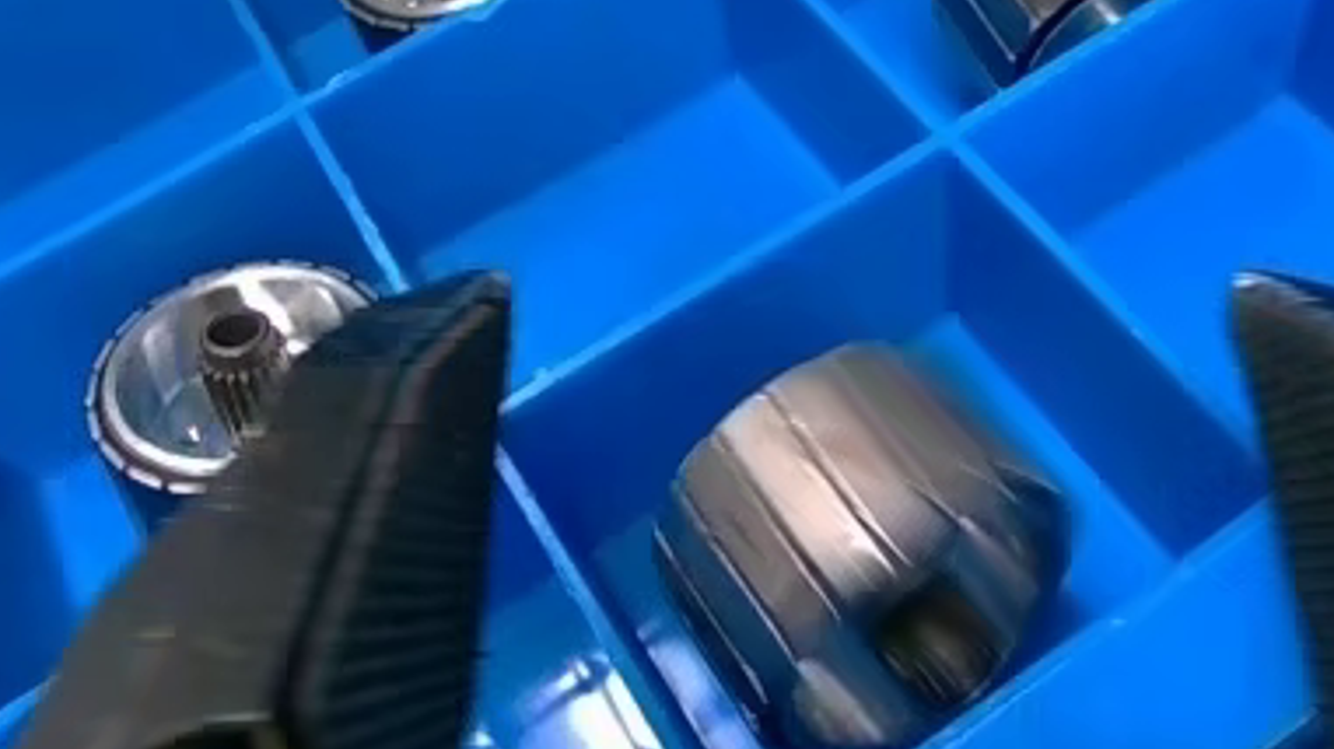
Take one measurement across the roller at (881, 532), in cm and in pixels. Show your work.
True size ≈ 3.2 cm
Edge pixels: (712, 662), (998, 443)
Size in pixels = √((998 − 712)² + (662 − 443)²) = 360 px
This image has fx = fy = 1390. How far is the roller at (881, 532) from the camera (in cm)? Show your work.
Depth = focal length × true size / size in pixels = 1390 × 3.2 / 360 = 12.4 cm
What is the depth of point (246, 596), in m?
0.066
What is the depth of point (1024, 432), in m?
0.145
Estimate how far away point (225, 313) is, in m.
0.142
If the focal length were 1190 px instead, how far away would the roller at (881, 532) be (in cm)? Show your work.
Depth = focal length × true size / size in pixels = 1190 × 3.2 / 360 = 10.6 cm
